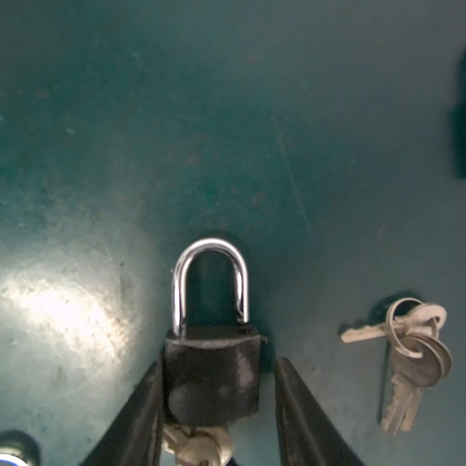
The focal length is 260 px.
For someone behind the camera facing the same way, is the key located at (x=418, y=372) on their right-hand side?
yes
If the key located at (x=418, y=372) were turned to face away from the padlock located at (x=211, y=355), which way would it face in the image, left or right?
right
